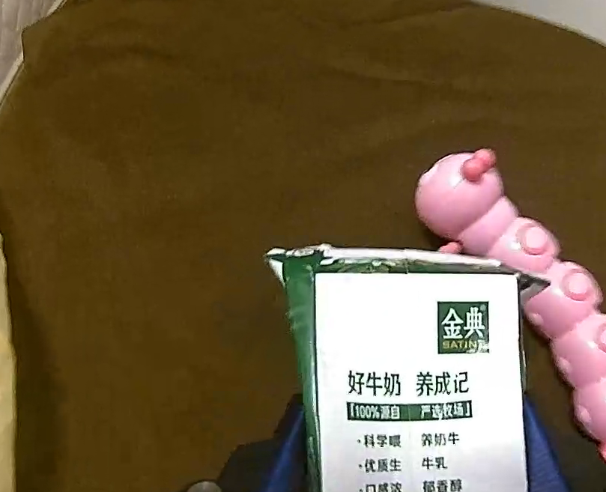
**How far is the brown table at (x=267, y=131) from me, looking through this camera? A rough figure will do.**
The brown table at (x=267, y=131) has a depth from the camera of 22 centimetres.

**What's the z-distance of the spot at pixel (x=354, y=245) from the camera? A rough figure will do.**
In camera coordinates, the spot at pixel (x=354, y=245) has a depth of 18 centimetres.

**Depth estimate for the spot at pixel (x=131, y=199), please. A rough figure will do.**
The range from the camera to the spot at pixel (x=131, y=199) is 19 centimetres.

**Which sits further from the lens, the spot at pixel (x=370, y=117) or the spot at pixel (x=276, y=322)?**
Of the two, the spot at pixel (x=276, y=322) and the spot at pixel (x=370, y=117), the farther is the spot at pixel (x=370, y=117).

**how far the spot at pixel (x=354, y=245) from the brown table at (x=267, y=131)
A rough figure will do.**
A string stretched from the spot at pixel (x=354, y=245) to the brown table at (x=267, y=131) would measure 7 centimetres.

**If you measured straight from the spot at pixel (x=131, y=199) to the spot at pixel (x=276, y=322) with a ruler, what would you get? A rough figure will do.**
Measured point to point, the spot at pixel (x=131, y=199) and the spot at pixel (x=276, y=322) are 8 centimetres apart.

**Where along the depth axis is the spot at pixel (x=31, y=152), counting from the camera? A rough figure will do.**
Along the camera's viewing axis, the spot at pixel (x=31, y=152) is 20 centimetres out.

